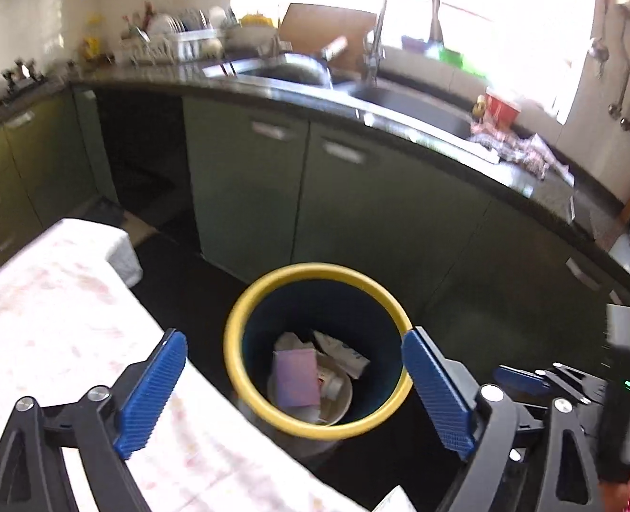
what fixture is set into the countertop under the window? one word sink
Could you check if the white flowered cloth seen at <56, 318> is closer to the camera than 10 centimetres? No.
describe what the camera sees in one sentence A kitchen with dark green cabinets under a dark countertop, a yellow-rimmed bin with trash in it, a white patterned cloth surface at left and two blue-padded gripper fingers in front.
